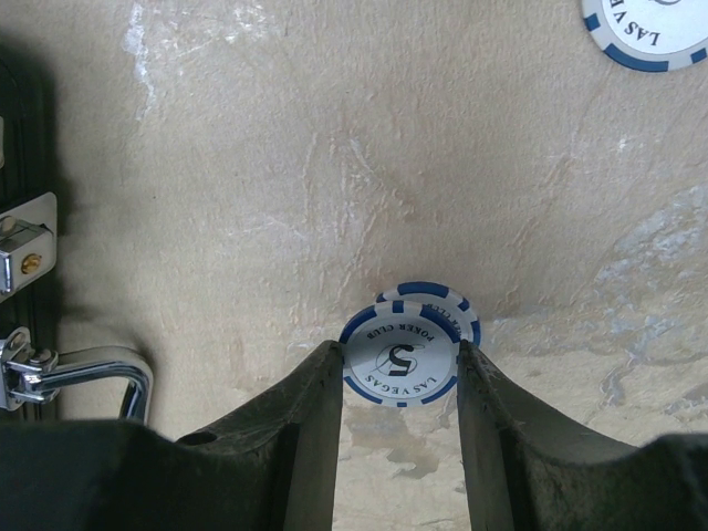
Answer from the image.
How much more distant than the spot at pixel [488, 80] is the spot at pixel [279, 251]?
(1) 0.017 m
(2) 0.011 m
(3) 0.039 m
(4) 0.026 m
3
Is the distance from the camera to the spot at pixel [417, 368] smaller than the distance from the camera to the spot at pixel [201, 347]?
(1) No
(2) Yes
2
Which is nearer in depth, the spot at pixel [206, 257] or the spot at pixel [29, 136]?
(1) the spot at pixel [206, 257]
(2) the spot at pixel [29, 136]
2
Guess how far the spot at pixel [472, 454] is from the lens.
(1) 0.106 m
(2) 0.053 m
1
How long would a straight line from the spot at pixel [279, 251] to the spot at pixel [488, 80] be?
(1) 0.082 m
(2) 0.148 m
1
